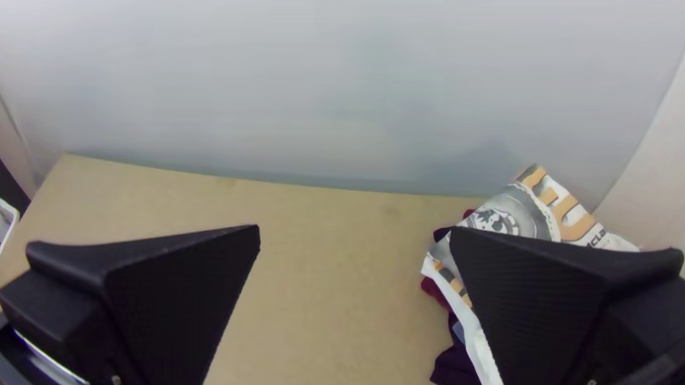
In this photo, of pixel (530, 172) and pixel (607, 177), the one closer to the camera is pixel (530, 172).
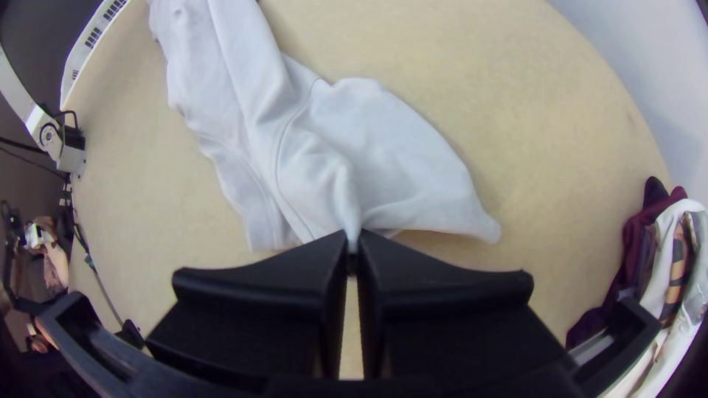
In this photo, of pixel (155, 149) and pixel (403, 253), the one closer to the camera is pixel (403, 253).
